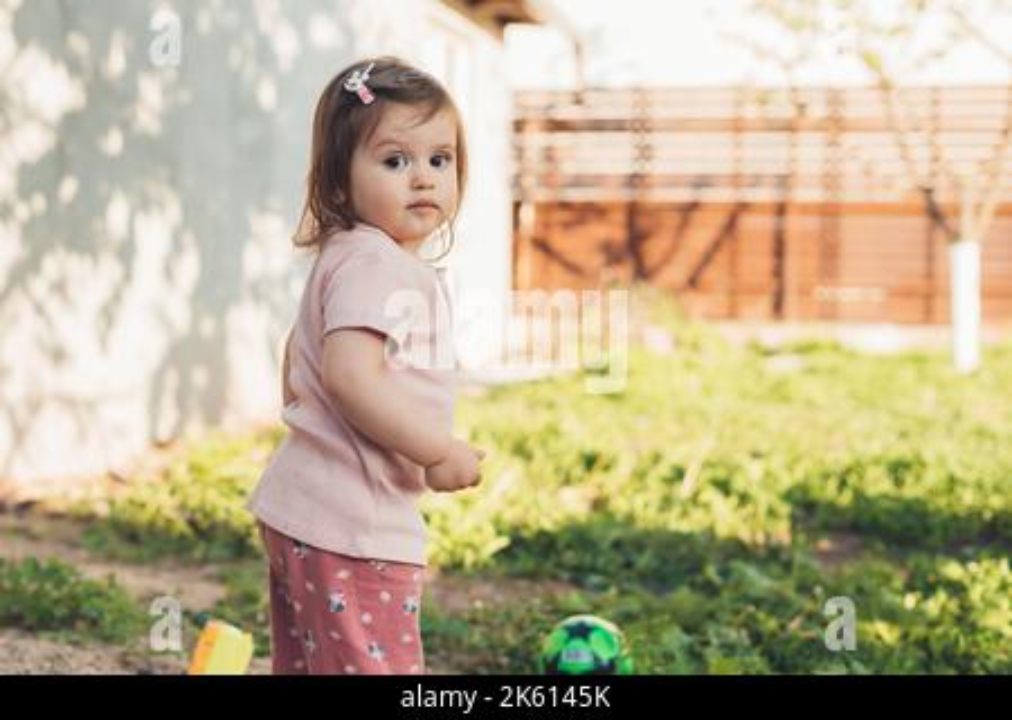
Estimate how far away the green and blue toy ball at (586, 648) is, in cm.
440.6
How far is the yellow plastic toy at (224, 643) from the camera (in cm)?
276.4
